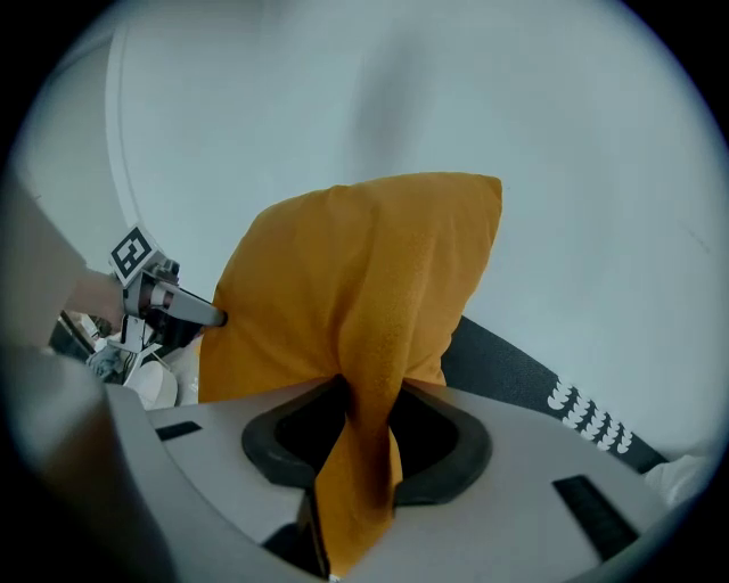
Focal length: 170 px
(1) I'd like the distance from the camera to point x=376, y=148. Report lengths in mm. Format: JSON
Solution: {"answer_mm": 383}
(2) 100 mm: is point x=508, y=213 farther than that from the camera? Format: JSON
Solution: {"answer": true}
(3) Calculate the distance from point x=515, y=261 to point x=494, y=363. Report lengths in mm. Format: JSON
Solution: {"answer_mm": 219}
(4) Which one is farther, camera-wise: point x=516, y=261 or point x=494, y=363? Format: JSON
Solution: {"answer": "point x=494, y=363"}
